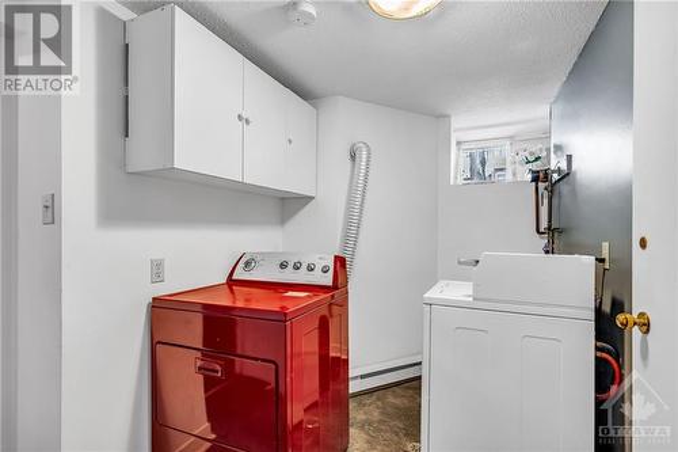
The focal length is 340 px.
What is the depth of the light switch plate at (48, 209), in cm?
131.4
